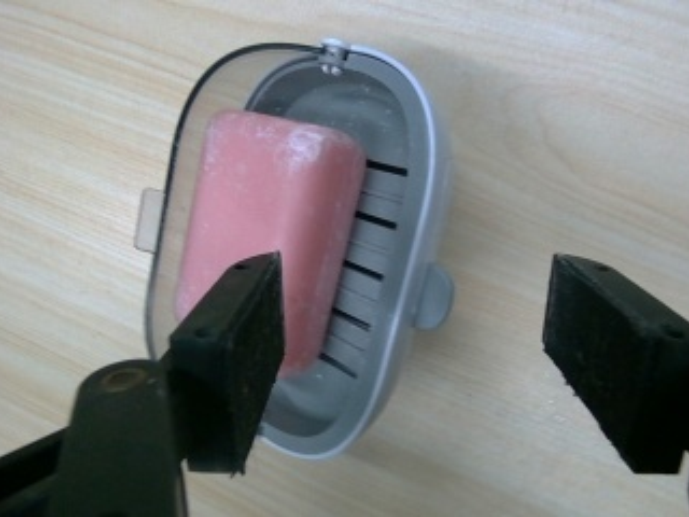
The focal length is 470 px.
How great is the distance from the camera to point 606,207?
0.561ft

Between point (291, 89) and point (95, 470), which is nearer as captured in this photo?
point (95, 470)

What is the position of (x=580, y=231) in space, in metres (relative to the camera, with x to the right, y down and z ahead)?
(0.091, -0.010, 0.174)

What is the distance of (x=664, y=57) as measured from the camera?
0.160 meters

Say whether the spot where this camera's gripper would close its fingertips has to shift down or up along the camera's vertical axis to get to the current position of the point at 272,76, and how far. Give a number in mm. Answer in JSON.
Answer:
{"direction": "up", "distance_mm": 68}

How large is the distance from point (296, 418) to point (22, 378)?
0.165m

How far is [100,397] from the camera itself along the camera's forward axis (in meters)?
0.065

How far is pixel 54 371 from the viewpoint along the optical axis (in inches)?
9.48

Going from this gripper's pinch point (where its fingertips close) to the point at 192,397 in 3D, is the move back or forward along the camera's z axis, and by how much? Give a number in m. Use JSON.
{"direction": "back", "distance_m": 0.040}

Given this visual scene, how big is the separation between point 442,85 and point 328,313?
0.323 ft

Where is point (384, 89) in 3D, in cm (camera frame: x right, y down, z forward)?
(1.3, -5.3, 14.5)

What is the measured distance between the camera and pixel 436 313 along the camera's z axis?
14.6 cm

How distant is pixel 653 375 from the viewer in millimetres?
61

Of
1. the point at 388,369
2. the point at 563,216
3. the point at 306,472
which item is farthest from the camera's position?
the point at 306,472

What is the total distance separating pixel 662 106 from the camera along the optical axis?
16.2cm

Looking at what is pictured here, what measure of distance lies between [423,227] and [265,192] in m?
0.049

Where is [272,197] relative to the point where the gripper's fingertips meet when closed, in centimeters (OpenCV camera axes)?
(-3.8, -2.5, 3.2)

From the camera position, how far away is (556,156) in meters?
0.173

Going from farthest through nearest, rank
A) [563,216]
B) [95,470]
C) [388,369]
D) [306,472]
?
1. [306,472]
2. [563,216]
3. [388,369]
4. [95,470]

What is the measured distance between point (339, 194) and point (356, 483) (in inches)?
5.40

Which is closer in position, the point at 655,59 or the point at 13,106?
the point at 655,59

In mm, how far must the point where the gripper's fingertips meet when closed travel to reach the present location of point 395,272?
32

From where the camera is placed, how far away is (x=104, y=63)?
212 millimetres

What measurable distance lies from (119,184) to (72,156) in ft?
0.088

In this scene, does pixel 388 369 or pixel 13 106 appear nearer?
pixel 388 369

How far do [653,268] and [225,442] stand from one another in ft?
0.552

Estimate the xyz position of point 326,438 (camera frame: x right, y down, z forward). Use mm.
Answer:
(-6, 60, 157)
